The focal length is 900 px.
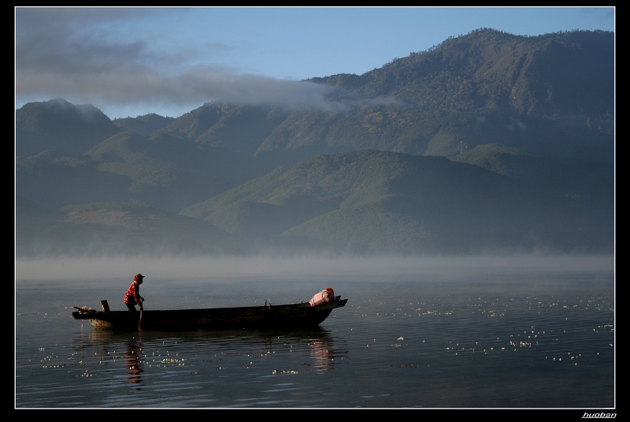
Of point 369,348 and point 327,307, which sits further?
point 327,307

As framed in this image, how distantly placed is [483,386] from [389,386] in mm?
3024

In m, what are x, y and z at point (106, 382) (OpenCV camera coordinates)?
(-7.15, 5.89, 30.83)

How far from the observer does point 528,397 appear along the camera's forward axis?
2736 centimetres

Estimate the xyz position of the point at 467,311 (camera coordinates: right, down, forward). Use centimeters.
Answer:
(971, 638, 5728)

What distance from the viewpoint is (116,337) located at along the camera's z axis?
147 ft

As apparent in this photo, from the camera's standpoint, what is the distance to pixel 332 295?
153 ft

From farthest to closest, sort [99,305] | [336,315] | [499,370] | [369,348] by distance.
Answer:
[99,305] > [336,315] > [369,348] > [499,370]

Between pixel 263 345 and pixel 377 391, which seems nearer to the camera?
pixel 377 391

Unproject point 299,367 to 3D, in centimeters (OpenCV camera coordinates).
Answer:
(-57, 584, 3347)

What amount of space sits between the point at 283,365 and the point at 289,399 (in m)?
6.95

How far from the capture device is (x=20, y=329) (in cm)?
4969

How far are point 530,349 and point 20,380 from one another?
20.4 m

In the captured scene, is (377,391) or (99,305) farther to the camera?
(99,305)

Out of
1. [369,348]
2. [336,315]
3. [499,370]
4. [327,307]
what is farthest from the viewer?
[336,315]

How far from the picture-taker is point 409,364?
33750mm

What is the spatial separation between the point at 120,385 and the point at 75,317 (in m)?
16.9

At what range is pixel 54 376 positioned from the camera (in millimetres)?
32312

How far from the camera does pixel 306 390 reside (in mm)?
28484

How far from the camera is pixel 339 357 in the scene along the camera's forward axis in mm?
35906

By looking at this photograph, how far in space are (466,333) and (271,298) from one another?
32773mm

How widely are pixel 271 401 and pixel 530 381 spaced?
9036 mm

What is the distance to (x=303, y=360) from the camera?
116ft
